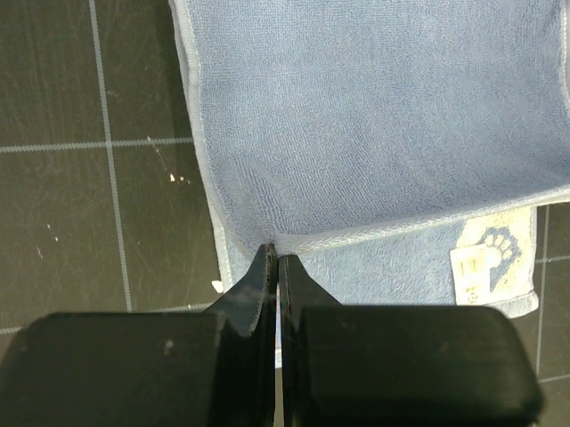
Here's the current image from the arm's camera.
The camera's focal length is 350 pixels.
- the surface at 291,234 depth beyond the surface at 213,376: 5 inches
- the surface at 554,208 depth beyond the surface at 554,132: 2 inches
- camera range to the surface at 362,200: 8 inches
